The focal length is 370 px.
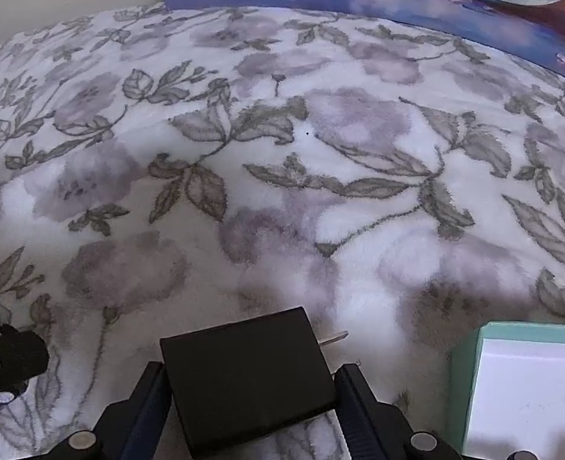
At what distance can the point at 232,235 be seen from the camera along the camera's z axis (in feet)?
0.554

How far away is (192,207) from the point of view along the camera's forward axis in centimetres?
18.0

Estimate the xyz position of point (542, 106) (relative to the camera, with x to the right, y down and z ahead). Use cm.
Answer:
(19.9, -10.0, 21.8)

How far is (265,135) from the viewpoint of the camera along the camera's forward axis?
0.661ft

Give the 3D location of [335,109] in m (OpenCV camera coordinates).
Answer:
(0.030, -0.068, 0.197)

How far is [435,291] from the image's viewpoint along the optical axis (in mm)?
147

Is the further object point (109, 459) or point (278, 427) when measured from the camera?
point (278, 427)

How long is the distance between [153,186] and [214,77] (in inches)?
4.05

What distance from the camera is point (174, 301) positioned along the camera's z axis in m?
0.152

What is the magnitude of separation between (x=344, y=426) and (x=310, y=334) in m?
0.031

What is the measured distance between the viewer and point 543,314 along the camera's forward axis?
0.443 feet

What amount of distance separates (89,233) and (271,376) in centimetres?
13.1

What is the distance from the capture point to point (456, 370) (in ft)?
0.394

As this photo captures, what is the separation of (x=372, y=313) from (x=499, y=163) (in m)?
0.123

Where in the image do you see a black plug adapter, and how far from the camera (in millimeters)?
(248, 384), 101 millimeters

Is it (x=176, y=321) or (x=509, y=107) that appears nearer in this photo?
(x=176, y=321)

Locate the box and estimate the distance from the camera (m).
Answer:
(469,378), 0.102 m

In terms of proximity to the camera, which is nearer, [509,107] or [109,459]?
[109,459]

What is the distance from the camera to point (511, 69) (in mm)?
245
